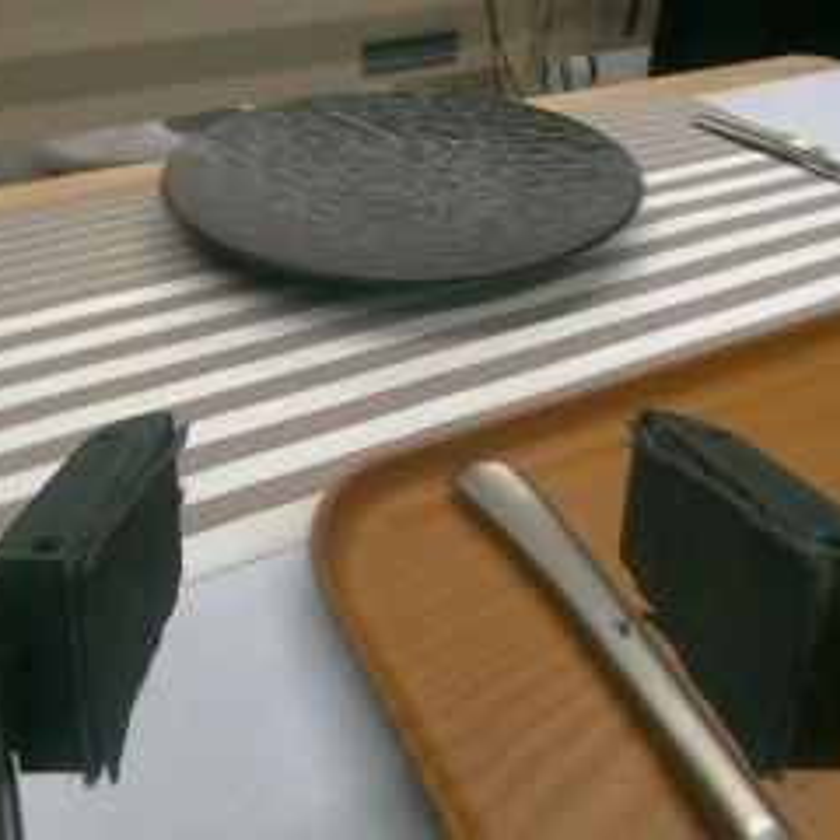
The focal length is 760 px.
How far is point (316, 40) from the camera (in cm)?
139.3
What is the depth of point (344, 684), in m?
0.165
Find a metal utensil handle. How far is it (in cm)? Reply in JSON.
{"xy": [502, 498], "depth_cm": 19.6}
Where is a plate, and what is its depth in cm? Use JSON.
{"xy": [369, 183], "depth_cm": 35.4}
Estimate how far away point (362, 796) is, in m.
0.146
